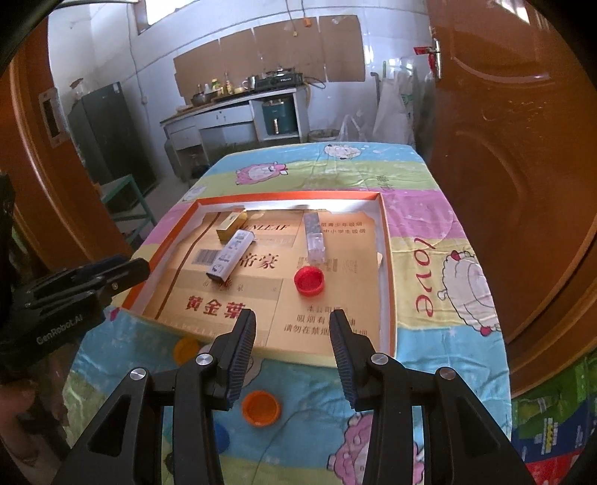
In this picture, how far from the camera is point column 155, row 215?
roughly 184.7 centimetres
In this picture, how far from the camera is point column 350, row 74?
roughly 144.8 centimetres
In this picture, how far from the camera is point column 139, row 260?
roughly 15.1 centimetres
